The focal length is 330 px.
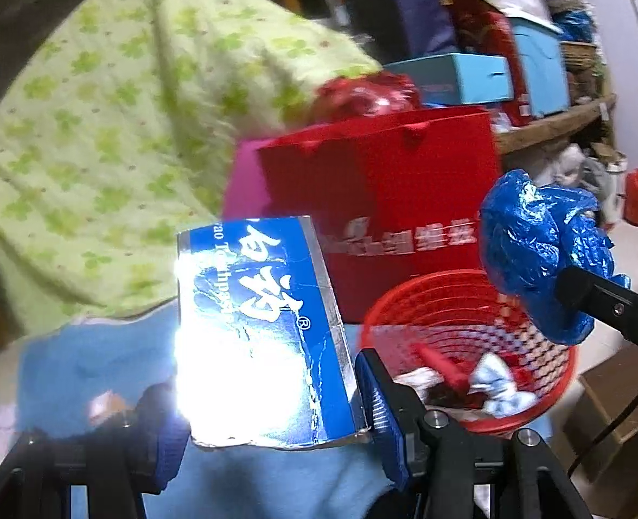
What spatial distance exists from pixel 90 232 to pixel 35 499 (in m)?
1.158

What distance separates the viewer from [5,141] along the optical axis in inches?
29.16

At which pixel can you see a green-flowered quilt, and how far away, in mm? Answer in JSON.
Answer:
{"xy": [115, 141], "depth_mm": 943}

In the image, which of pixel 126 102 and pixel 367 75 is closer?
pixel 367 75

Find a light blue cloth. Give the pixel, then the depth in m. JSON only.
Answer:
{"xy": [245, 511], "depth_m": 0.294}

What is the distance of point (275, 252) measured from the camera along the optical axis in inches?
4.78

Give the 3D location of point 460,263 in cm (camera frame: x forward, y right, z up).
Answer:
(44.9, 20.4, -0.5)

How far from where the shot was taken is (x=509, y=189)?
0.478 feet

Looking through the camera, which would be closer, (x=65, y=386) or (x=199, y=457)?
(x=199, y=457)

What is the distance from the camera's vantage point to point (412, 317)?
0.429 metres

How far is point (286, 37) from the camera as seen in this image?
28.49 inches

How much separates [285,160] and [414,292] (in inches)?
9.88

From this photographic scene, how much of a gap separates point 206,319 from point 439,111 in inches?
19.28

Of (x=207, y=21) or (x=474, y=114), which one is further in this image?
(x=207, y=21)

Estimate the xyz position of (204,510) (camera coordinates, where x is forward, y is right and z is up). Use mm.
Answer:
(300, -127, -303)

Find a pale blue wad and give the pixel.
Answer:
(495, 383)

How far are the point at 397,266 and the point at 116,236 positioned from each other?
0.943 m

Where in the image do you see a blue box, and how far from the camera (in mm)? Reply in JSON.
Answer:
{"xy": [261, 331], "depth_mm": 103}

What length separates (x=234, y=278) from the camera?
0.365 ft

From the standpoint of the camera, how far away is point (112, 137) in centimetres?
93.4

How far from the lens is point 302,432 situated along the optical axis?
86 millimetres
